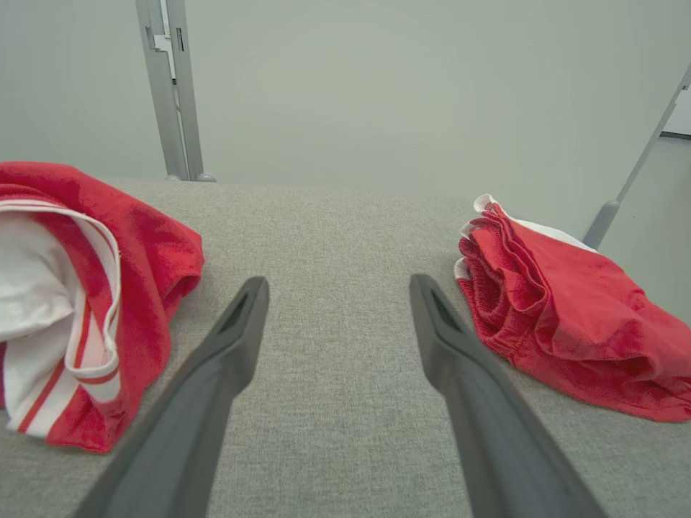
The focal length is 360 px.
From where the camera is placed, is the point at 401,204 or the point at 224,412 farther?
the point at 401,204

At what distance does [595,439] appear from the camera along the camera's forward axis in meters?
0.20

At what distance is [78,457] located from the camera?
154 mm

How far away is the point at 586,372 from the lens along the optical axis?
222 millimetres

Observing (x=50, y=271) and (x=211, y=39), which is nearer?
(x=50, y=271)

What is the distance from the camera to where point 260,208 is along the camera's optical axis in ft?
1.21

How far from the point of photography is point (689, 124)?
122.24 inches

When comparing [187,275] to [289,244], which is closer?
[187,275]

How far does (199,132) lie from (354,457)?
0.69 m

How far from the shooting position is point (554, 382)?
0.22 metres

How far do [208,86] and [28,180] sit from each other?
0.58m

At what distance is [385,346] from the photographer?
0.768 ft

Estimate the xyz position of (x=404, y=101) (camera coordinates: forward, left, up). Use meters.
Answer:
(0.694, -0.114, 0.306)

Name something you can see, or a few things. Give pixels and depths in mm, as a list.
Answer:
- garment (139, 244): 181 mm

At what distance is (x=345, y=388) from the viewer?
20.5cm

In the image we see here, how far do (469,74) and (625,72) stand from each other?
1.044ft

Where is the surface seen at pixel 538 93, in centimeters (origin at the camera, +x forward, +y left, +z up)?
(71.1, -38.1, 32.8)

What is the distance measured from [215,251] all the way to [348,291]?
0.12 metres
